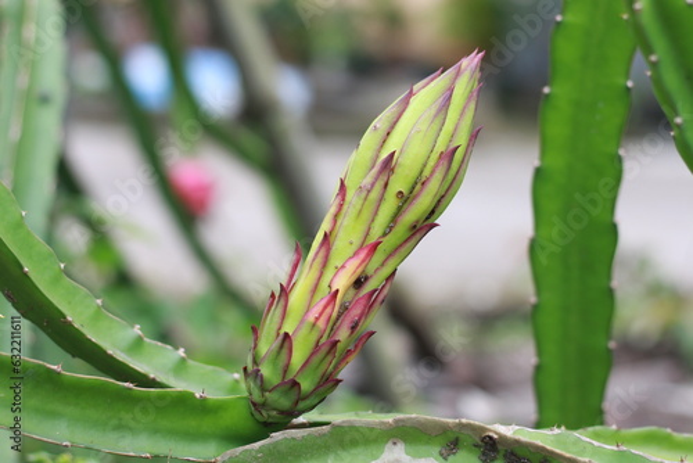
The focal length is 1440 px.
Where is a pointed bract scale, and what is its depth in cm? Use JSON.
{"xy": [413, 161], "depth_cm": 67.6}
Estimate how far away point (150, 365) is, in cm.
77.0
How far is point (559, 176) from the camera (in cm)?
91.6
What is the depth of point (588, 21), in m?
0.885
